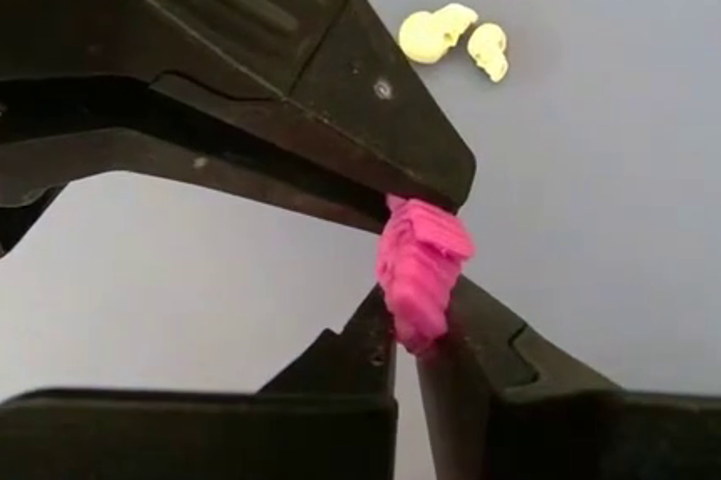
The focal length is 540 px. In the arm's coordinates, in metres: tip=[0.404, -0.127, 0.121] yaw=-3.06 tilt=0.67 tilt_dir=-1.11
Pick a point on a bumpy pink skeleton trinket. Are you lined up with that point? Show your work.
Bumpy pink skeleton trinket: pixel (417, 268)
Spot straight below the gripper: (444, 312)
Error right in the picture ≈ 0.009 m, ignoring height (the point only appears left of the landing spot because of the viewpoint)
Error up in the picture ≈ 0.001 m
Picture right, in the arm's axes = (cos(yaw), sin(yaw)) = (cos(-3.06), sin(-3.06)) = (-0.997, -0.082)
Picture up, in the arm's axes = (-sin(yaw), cos(yaw)) = (0.082, -0.997)
Move = error right × picture right + error up × picture up = 0.009 × (-0.997, -0.082) + 0.001 × (0.082, -0.997) = (-0.009, -0.002) m
Target = tip + move = (0.404, -0.127) + (-0.009, -0.002) = (0.395, -0.129) m
Distance to move = √((-0.009)² + (-0.002)²) = 0.009 m
Lined up (within 0.02 m)? 0.009 < 0.02, so yes
